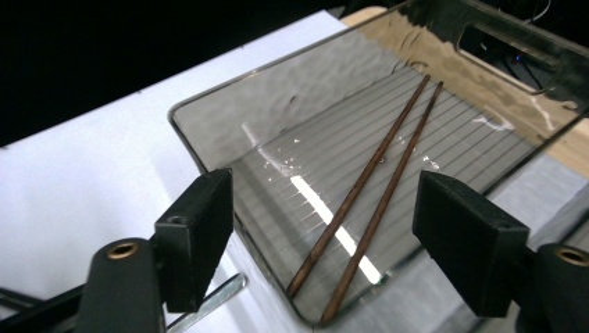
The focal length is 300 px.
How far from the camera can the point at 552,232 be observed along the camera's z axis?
0.690ft

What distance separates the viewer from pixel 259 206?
0.765 feet

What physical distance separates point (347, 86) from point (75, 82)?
39.7 centimetres

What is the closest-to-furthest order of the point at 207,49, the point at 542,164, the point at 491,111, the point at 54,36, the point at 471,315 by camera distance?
the point at 471,315 → the point at 542,164 → the point at 491,111 → the point at 54,36 → the point at 207,49

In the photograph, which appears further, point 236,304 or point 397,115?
point 397,115

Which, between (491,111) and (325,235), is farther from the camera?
(491,111)

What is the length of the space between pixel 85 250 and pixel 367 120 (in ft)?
0.825

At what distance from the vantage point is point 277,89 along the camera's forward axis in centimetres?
23.6

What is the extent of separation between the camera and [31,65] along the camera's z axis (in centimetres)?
39.0

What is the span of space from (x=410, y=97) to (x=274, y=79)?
0.145 m

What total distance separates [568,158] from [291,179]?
22.7 cm

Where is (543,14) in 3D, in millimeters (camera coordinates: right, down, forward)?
(980, -598, 1179)

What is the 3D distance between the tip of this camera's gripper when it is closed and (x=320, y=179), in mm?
132

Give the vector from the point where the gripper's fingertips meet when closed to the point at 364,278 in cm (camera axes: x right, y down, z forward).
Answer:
(3.7, 6.6, 8.4)

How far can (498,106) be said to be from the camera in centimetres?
27.1

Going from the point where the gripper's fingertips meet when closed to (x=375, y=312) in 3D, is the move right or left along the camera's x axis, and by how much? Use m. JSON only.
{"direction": "right", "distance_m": 0.042}

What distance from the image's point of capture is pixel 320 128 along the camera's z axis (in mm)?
276

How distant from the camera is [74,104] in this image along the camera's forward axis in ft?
1.464

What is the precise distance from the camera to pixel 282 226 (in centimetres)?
22.2

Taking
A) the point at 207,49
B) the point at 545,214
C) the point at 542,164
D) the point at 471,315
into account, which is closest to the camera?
the point at 471,315

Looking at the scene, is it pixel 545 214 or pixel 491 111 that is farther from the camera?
pixel 491 111

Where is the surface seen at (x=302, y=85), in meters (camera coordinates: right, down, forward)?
(0.007, -0.067, 0.249)

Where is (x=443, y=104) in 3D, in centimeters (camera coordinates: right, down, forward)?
(14.2, -5.9, 28.5)

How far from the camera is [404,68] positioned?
32.0cm

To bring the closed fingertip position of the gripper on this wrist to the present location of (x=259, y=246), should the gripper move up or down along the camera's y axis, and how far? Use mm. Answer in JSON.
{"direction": "down", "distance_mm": 50}

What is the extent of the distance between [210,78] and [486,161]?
27.6 cm

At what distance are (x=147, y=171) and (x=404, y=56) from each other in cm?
27.3
